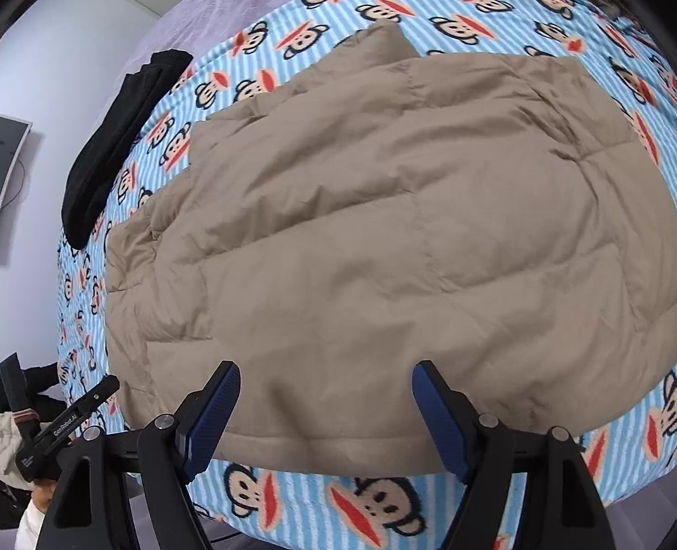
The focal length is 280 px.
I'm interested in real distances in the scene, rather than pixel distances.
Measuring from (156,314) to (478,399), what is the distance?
26.2 cm

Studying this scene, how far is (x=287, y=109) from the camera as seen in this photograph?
0.664 ft

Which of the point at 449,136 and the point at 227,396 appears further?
the point at 449,136

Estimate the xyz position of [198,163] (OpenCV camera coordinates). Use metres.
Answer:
(-0.137, -0.113, 0.232)

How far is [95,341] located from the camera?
31.6cm

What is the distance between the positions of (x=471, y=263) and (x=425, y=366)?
0.071 metres

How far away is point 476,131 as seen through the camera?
6.24 inches

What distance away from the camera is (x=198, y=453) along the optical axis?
0.061 meters

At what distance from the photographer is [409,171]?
171mm

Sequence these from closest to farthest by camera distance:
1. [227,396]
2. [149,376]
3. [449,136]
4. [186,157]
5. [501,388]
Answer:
[227,396], [501,388], [449,136], [149,376], [186,157]

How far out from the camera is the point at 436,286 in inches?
5.76

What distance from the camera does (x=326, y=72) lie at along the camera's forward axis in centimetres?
21.2

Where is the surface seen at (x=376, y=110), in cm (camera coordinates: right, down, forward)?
(3.0, -12.6, 18.2)

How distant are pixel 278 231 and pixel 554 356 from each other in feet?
0.628

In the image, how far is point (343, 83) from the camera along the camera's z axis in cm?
19.0

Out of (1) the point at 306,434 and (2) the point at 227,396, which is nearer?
(2) the point at 227,396

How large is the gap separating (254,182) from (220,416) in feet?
0.561

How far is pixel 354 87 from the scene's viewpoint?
18.8 centimetres

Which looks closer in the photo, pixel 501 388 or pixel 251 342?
pixel 501 388

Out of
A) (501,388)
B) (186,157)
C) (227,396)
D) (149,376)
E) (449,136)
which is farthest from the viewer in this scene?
(186,157)

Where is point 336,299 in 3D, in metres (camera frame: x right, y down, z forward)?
(-0.001, 0.015, 0.160)

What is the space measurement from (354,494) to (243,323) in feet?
0.524

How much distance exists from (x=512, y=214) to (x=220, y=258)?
20.3 cm
